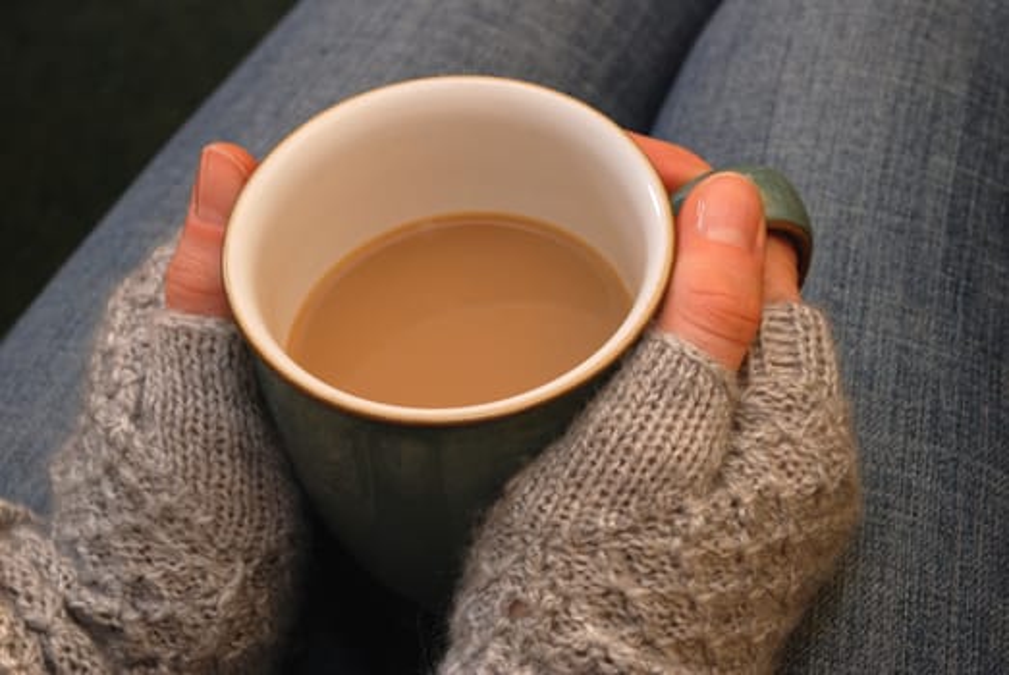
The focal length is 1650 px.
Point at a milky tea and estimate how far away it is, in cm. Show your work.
Position in the image: (458, 313)
Opposite edges: (288, 340), (624, 286)
Size in pixels = √((624 - 288)² + (340 - 286)²) = 340 px
Actual size ≈ 7.9 cm
Depth = focal length × actual size / size in pixels = 1650 × 7.9 / 340 = 38.3 cm
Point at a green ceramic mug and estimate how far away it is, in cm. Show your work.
Position in the image: (404, 182)
Opposite edges: (328, 523), (537, 89)
Size in pixels = √((537 - 328)² + (523 - 89)²) = 482 px
Actual size ≈ 10.6 cm
Depth = focal length × actual size / size in pixels = 1650 × 10.6 / 482 = 36.3 cm
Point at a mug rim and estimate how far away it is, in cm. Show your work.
Position in the image: (462, 411)
Opposite edges: (230, 307), (670, 269)
Size in pixels = √((670 - 230)² + (307 - 269)²) = 442 px
Actual size ≈ 8.7 cm
Depth = focal length × actual size / size in pixels = 1650 × 8.7 / 442 = 32.5 cm
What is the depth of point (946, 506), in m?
0.435
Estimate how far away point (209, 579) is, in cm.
37.5
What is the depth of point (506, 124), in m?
0.371
